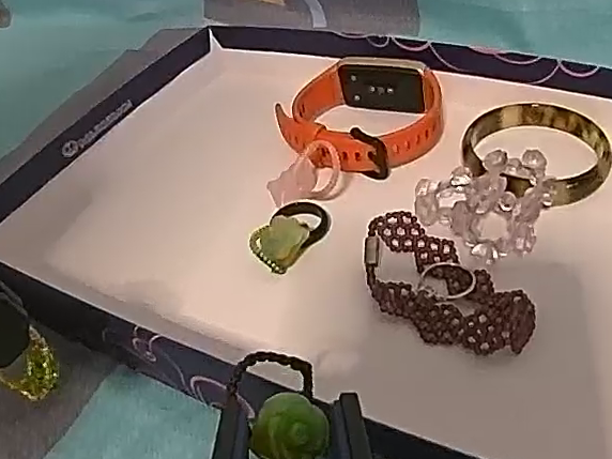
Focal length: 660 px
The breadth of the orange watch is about 0.071 m.
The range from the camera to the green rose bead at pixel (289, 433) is 0.124 m.
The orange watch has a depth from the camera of 0.289 m.
